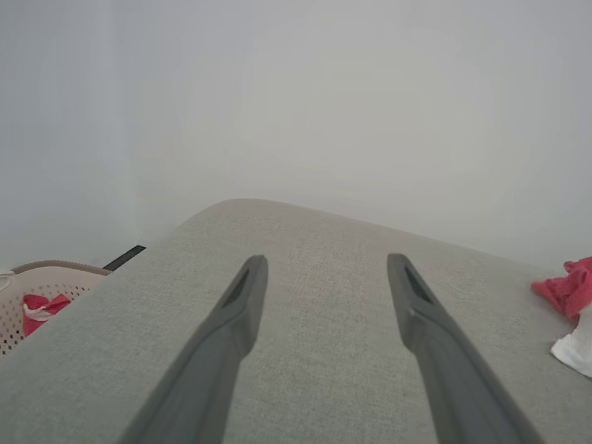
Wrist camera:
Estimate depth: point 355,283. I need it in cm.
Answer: Looking through the camera, point 355,283 is about 33.1 cm away.
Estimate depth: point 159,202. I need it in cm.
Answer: Looking through the camera, point 159,202 is about 80.6 cm away.
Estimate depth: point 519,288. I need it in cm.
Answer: Looking through the camera, point 519,288 is about 34.0 cm away.
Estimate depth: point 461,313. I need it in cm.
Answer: Looking through the camera, point 461,313 is about 29.8 cm away.
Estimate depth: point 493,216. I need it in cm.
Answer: Looking through the camera, point 493,216 is about 58.3 cm away.
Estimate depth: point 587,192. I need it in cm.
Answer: Looking through the camera, point 587,192 is about 51.4 cm away.
